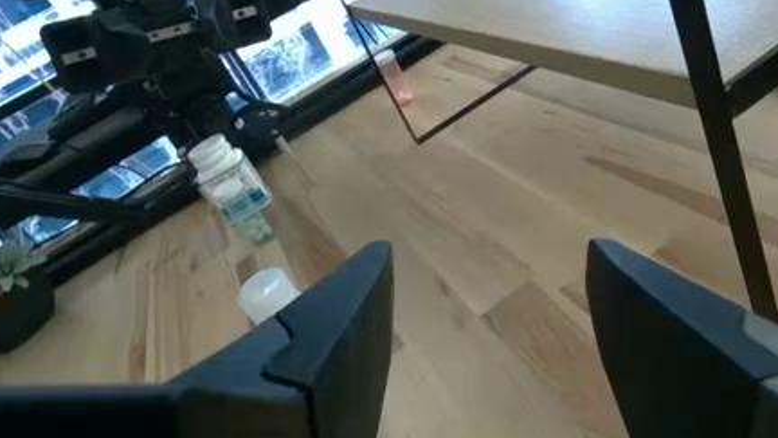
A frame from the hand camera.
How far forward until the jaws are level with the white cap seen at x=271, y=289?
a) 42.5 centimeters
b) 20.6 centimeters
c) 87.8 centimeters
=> b
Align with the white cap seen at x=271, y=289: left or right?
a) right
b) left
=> b
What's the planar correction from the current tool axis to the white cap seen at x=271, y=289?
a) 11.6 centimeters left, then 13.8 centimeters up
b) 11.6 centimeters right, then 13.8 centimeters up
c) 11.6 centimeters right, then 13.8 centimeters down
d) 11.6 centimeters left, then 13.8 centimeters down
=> d
